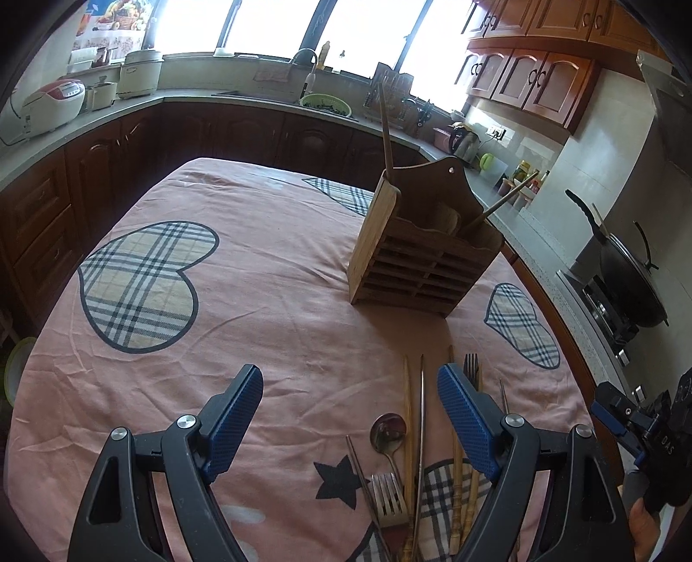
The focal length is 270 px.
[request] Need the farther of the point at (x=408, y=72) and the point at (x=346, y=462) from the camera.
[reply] The point at (x=408, y=72)
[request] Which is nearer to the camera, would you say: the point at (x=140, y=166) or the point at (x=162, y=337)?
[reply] The point at (x=162, y=337)
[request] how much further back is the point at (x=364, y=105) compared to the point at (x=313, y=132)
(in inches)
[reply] Approx. 9.2 inches
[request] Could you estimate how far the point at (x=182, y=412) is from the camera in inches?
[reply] Approx. 6.5 inches
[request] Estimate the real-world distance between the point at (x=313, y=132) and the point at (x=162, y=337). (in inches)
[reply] Approx. 48.7 inches
